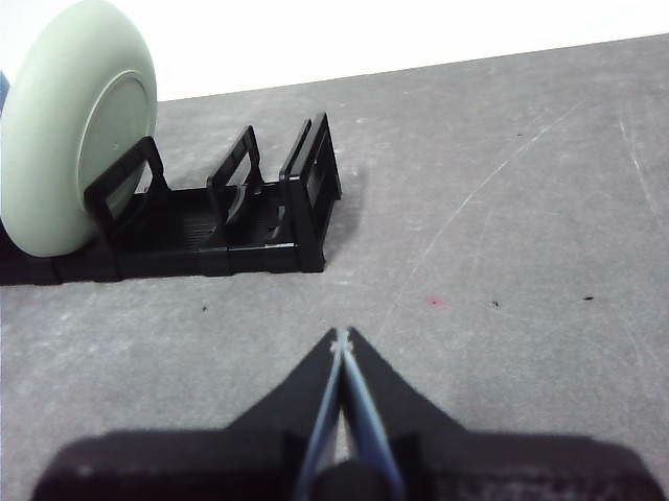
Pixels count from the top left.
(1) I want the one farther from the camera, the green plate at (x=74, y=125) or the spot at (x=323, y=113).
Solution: The spot at (x=323, y=113)
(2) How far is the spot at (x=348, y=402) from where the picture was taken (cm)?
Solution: 11.0 cm
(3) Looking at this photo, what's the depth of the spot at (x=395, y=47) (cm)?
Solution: 72.0 cm
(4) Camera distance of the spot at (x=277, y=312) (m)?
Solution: 0.319 m
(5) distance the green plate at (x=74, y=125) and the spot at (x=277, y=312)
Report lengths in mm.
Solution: 176 mm
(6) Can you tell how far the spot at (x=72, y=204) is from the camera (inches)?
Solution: 13.0 in
